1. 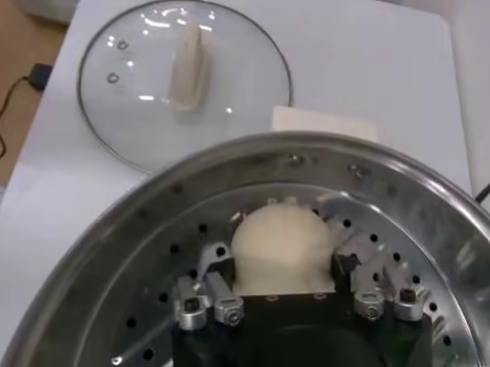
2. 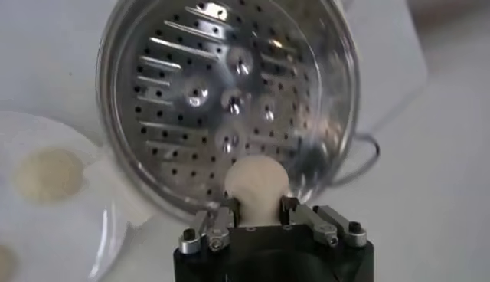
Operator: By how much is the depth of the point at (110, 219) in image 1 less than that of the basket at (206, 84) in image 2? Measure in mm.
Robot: 96
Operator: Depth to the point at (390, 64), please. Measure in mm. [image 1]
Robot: 507
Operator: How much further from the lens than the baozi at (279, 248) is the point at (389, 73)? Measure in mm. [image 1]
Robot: 269
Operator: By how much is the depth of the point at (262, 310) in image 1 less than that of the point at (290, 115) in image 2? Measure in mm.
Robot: 212
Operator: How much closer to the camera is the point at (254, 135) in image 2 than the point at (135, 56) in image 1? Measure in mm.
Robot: 124
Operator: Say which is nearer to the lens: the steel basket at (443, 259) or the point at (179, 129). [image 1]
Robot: steel basket at (443, 259)
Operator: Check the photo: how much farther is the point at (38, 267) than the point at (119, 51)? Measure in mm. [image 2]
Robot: 155
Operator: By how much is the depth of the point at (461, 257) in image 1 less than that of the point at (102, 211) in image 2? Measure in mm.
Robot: 219
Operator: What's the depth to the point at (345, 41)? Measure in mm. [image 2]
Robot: 304
